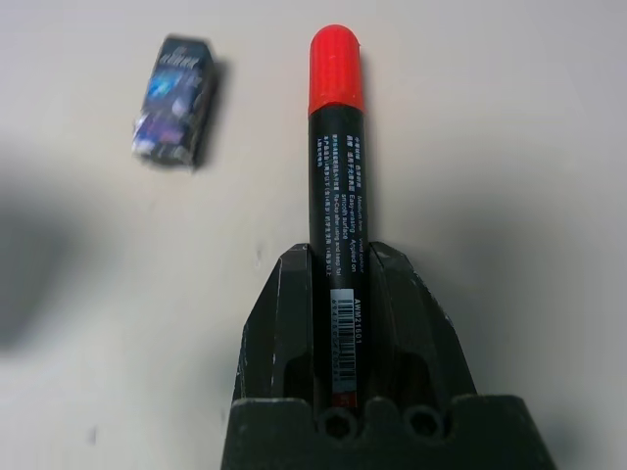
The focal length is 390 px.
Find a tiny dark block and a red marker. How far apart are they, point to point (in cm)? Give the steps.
Tiny dark block: pixel (176, 101), depth ≈ 12.7 cm
Red marker: pixel (335, 176), depth ≈ 11.6 cm
Difference in the image plane ≈ 5.8 cm
Depth difference = 12.7 - 11.6 = 1.1 cm
Distance = √(difference in the image plane² + depth difference²) = √(5.8² + 1.1²) = 5.9 cm
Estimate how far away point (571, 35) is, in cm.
14.8
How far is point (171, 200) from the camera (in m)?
0.134
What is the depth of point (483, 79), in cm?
14.4
